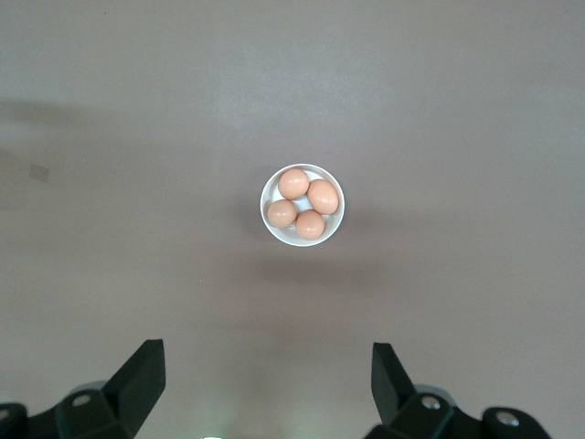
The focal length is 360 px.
To get the tool pointing straight at the top egg seen at x=293, y=183, which way do I go and by how much?
Answer:
Right 1 cm / up 7 cm
In camera terms, does the TCP go up or down to point at the orange-brown egg seen at x=309, y=221?
Answer:
Up
Relative to the gripper, how far over to the left or right is the orange-brown egg seen at x=309, y=221?
Answer:
Right 4 cm
